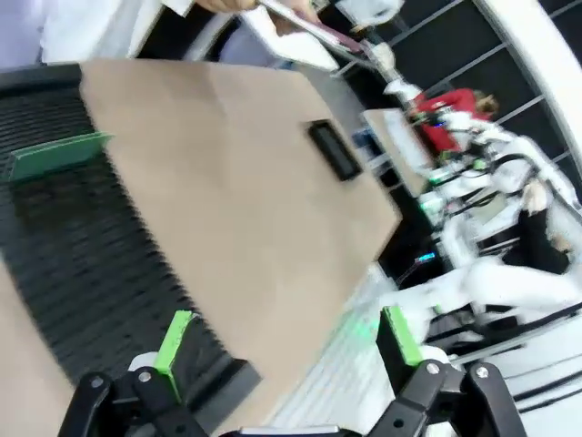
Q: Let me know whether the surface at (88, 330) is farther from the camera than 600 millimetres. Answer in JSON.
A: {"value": false}
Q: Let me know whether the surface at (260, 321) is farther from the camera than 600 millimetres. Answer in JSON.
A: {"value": false}
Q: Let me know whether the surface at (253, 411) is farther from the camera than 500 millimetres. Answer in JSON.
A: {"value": false}
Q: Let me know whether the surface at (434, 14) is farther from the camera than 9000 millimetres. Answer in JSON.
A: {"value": false}
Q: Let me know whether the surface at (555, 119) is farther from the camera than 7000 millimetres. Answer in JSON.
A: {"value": false}
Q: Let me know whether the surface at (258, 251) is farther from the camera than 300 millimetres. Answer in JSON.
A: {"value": true}
